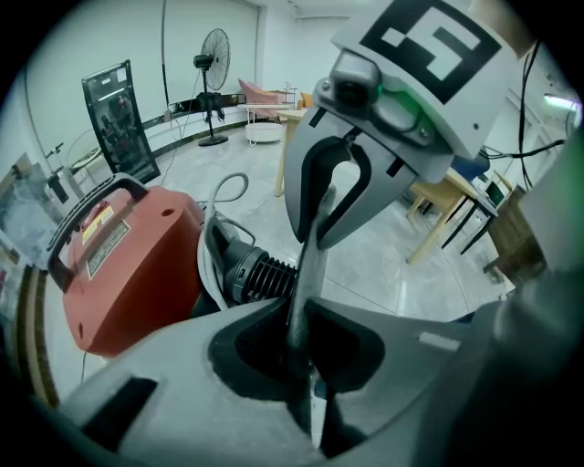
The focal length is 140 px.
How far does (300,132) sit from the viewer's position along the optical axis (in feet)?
0.311

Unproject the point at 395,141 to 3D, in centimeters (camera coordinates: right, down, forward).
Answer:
(6.9, -5.9, 7.0)

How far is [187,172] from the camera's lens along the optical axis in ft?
3.187

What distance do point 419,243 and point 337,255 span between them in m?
0.616

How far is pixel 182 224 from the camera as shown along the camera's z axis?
3.55 inches

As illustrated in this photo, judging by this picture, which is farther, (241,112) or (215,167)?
(241,112)

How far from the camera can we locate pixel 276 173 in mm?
1017

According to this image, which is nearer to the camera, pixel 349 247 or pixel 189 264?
pixel 189 264

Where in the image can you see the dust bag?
[301,278]

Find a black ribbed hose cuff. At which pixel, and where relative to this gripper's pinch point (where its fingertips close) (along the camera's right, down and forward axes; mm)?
(261, 273), offset (-35, -15, 6)

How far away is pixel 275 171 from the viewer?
1.043 m

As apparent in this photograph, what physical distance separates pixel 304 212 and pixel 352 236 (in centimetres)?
63.4

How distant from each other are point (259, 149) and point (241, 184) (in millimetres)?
745

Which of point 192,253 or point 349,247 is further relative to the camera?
point 349,247

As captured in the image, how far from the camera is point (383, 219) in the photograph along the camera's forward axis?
0.797 m

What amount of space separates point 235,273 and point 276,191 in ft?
2.474

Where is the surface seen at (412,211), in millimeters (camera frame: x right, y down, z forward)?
(875, -133, 811)

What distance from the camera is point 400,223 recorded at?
31.25 inches

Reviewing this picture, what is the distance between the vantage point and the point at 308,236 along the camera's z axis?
4.68 inches
